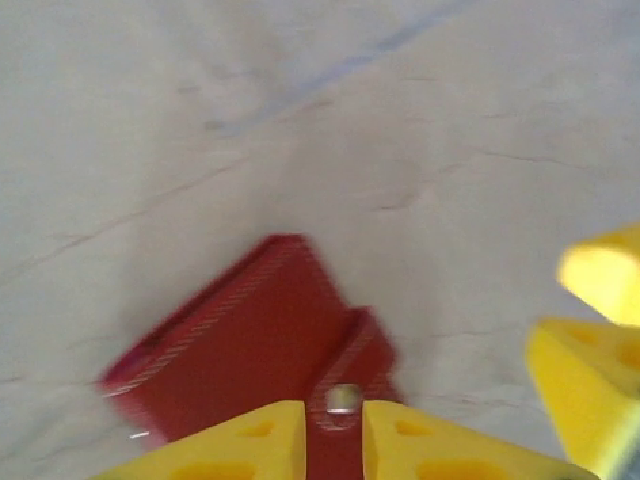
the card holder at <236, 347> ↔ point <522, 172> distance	17.3 centimetres
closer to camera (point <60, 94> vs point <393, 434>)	point <393, 434>
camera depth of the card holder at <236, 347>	16.0 centimetres
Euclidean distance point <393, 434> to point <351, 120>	14.7 centimetres
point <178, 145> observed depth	16.6 centimetres
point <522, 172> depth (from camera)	26.0 centimetres
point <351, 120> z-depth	20.3 centimetres
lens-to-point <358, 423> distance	18.1 centimetres
